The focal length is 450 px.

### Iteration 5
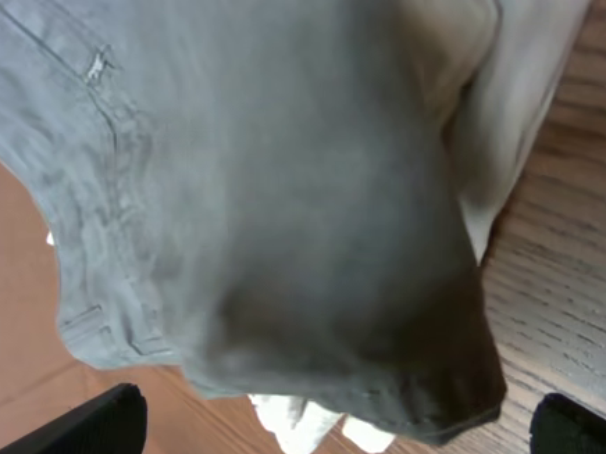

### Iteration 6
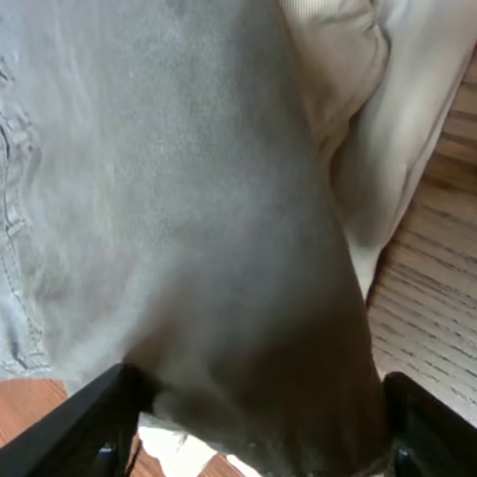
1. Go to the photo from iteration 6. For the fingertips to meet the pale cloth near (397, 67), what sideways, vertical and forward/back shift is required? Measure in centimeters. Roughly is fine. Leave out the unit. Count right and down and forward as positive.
4, -6, 5
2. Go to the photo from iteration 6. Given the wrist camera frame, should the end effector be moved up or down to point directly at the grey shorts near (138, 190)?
up
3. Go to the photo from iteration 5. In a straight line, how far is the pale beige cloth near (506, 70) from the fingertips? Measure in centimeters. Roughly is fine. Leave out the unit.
10
